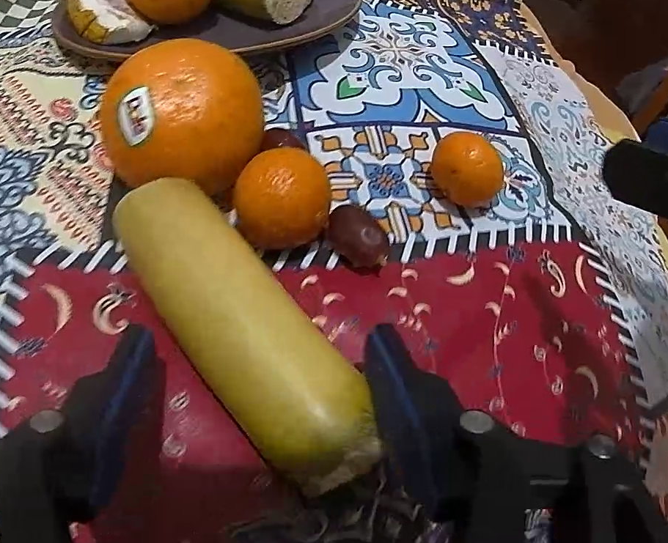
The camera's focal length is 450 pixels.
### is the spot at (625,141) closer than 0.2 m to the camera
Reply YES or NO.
YES

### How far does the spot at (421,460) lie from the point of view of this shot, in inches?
3.1 in

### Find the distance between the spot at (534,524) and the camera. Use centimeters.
12.7 cm

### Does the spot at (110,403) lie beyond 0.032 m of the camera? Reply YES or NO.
YES

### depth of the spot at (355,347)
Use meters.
0.149 m

